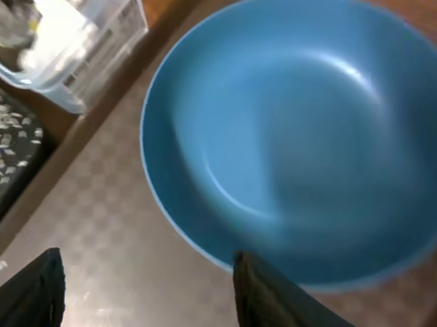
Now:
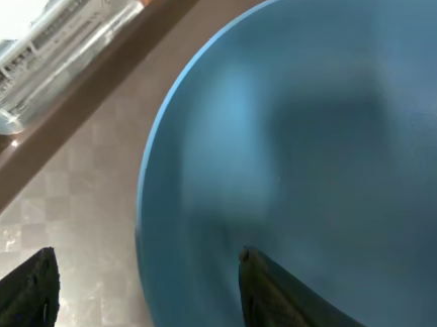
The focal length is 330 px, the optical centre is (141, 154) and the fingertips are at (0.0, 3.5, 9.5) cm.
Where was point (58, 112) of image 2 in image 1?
[104, 97]
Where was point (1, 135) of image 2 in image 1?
[74, 113]
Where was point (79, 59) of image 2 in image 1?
[113, 65]
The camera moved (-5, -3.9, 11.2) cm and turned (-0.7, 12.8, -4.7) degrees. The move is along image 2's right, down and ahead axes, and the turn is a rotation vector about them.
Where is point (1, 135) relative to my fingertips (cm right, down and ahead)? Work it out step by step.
Match in image 1: (74, 113)
Lens distortion: small
Without the rotation = (74, 113) rotated by (0.7, -12.8, 4.7) degrees = (-4, 97)
Disparity in y = 97 - 135 = -38 px
Pixels from centre = 97 - 154 = -57 px
Depth = (focal length * move down - pixels from centre * move ahead) / disparity = (330 * (-3.9) - (-57) * 11.2) / (-38) = (-1287 - (-638.4)) / (-38) = -648.6 / (-38) = 17.1 cm
Right of the camera = (x - centre x) * depth / focal length = (1 - 141) * 17.1 / 330 = -7.3 cm
Down from the camera = (y - centre y) * depth / focal length = (135 - 154) * 17.1 / 330 = -1.0 cm
Offset = (right, down, depth) - fingertips = (-7.3, -1.0, 17.1) - (0.0, 3.5, 9.5) = (-7.3, -4.5, 7.6) cm
Would the fingertips close on that exact spot? no
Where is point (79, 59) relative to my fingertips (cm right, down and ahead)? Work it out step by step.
Match in image 1: (113, 65)
Lens distortion: small
Without the rotation = (113, 65) rotated by (0.7, -12.8, 4.7) degrees = (44, 51)
Disparity in x = 44 - 79 = -35 px
Pixels from centre = 44 - 141 = -97 px
Depth = (focal length * move right - pixels from centre * move ahead) / disparity = (330 * (-5) - (-97) * 11.2) / (-35) = (-1650 - (-1086.4)) / (-35) = -563.6 / (-35) = 16.1 cm
Right of the camera = (x - centre x) * depth / focal length = (79 - 141) * 16.1 / 330 = -3.0 cm
Down from the camera = (y - centre y) * depth / focal length = (59 - 154) * 16.1 / 330 = -4.6 cm
Offset = (right, down, depth) - fingertips = (-3.0, -4.6, 16.1) - (0.0, 3.5, 9.5) = (-3.0, -8.1, 6.6) cm
Would the fingertips close on that exact spot? no
